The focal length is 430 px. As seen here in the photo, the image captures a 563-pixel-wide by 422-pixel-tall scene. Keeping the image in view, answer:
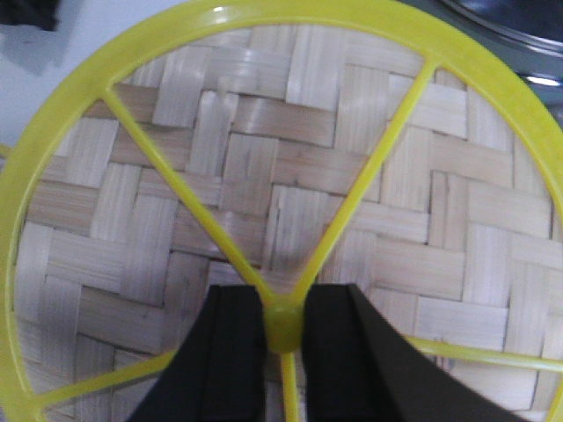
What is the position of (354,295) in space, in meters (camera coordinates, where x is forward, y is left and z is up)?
(0.103, -0.018, -0.023)

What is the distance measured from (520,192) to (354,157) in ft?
0.20

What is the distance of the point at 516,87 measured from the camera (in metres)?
0.16

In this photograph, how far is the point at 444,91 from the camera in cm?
15.7

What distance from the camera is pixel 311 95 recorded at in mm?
148

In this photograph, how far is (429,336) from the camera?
134mm

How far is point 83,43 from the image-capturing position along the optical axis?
422 mm

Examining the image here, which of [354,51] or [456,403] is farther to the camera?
[354,51]

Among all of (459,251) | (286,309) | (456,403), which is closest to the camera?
(456,403)

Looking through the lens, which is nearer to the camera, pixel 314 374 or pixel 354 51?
pixel 314 374

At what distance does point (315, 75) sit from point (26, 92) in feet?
1.20

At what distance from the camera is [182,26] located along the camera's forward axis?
157 millimetres

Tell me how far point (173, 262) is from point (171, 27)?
0.08m

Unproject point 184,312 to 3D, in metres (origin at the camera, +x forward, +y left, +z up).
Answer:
(0.133, 0.029, -0.034)

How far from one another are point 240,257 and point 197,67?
6.9cm

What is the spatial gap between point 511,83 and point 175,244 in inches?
5.12

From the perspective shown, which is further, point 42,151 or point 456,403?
point 42,151

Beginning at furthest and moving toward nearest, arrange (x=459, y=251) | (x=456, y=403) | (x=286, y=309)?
(x=459, y=251) > (x=286, y=309) > (x=456, y=403)

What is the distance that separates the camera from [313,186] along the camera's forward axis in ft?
0.46

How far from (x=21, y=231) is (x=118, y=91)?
0.188ft

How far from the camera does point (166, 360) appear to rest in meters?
0.13

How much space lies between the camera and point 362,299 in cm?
10.1

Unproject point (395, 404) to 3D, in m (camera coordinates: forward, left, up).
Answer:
(0.069, -0.018, -0.032)
